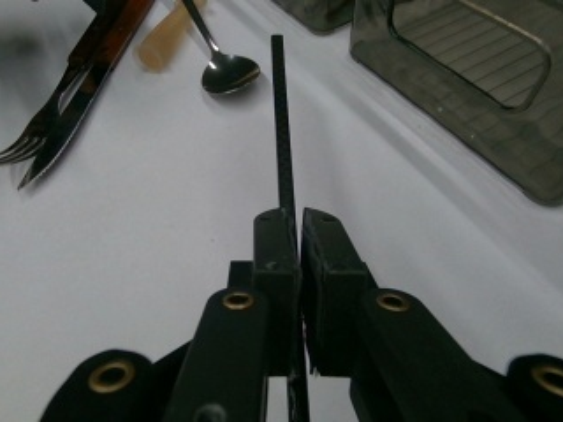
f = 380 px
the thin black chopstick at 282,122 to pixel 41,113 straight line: 188 millimeters
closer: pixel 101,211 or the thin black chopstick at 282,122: the thin black chopstick at 282,122
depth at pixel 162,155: 210 millimeters
